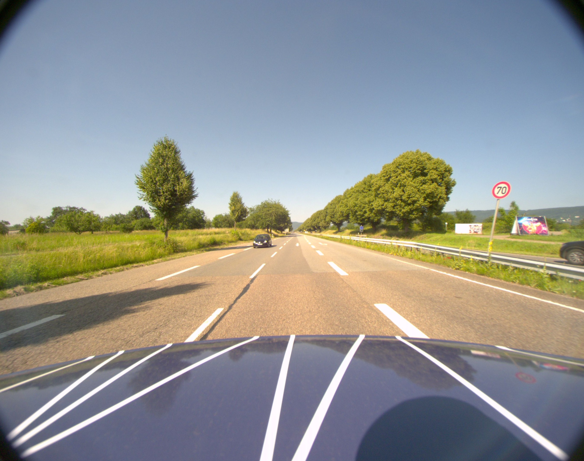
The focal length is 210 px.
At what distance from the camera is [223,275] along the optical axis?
831 cm

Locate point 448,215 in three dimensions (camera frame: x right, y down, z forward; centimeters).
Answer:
(3530, -389, 4672)

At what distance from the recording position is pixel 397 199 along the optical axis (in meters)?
34.3

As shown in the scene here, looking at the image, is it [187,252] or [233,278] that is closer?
[233,278]

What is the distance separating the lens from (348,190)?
66.8 m

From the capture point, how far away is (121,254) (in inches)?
504

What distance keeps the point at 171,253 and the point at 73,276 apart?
754 centimetres

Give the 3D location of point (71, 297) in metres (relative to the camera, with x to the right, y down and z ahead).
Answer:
(-6.56, 1.91, 6.07)

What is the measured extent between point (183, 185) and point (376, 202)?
115 feet

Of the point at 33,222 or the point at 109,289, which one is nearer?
the point at 109,289

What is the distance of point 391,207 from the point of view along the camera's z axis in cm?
3519

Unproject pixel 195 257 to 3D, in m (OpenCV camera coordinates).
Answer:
(-7.16, 1.84, 15.00)

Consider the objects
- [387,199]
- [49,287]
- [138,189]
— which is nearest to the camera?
[49,287]

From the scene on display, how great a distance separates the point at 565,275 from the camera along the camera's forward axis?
529cm

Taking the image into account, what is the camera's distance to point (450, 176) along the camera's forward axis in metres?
33.7

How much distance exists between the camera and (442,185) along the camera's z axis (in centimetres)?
3630

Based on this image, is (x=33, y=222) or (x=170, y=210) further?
(x=33, y=222)

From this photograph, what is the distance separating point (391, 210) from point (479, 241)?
569 inches

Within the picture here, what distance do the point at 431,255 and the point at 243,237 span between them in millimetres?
32538

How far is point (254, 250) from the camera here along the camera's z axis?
19647 mm

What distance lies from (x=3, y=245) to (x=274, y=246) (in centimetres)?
1861

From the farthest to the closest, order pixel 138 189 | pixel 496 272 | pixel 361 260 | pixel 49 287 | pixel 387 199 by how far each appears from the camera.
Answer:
pixel 387 199, pixel 138 189, pixel 361 260, pixel 49 287, pixel 496 272

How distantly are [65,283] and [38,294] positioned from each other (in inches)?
45.1
